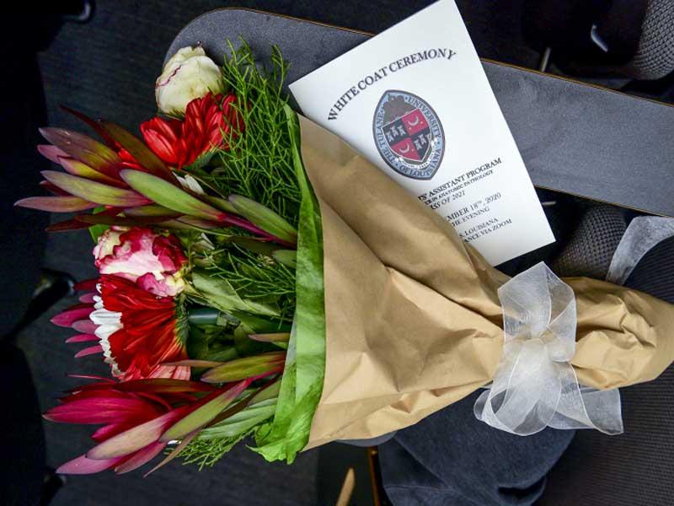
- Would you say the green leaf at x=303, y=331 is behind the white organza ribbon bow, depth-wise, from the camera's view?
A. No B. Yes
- A. No
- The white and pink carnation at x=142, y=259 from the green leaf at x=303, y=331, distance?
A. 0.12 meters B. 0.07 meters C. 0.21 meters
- A. 0.12 meters
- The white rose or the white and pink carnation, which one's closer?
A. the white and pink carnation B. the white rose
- A. the white and pink carnation
